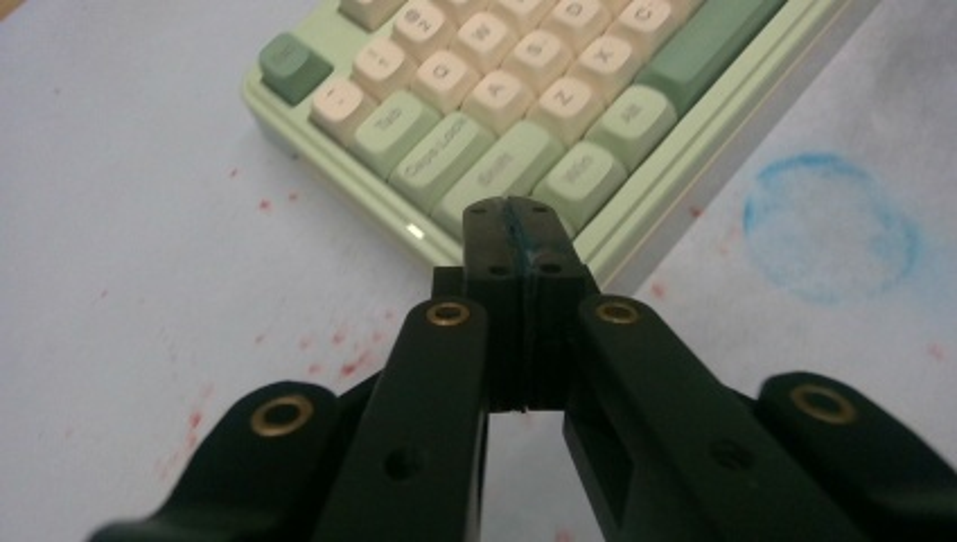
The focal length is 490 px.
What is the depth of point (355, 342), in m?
0.160
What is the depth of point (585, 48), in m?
0.153
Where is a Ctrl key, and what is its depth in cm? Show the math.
Location: (294, 68)
Opposite edges: (270, 88), (309, 49)
Size in pixels = √((309 − 270)² + (88 − 49)²) = 55 px
True size ≈ 1.8 cm
Distance = focal length × true size / size in pixels = 490 × 1.8 / 55 = 16.0 cm
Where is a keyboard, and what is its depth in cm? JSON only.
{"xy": [592, 107], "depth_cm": 14.3}
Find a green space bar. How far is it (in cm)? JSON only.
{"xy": [691, 59], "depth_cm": 14.1}
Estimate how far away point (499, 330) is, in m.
0.086
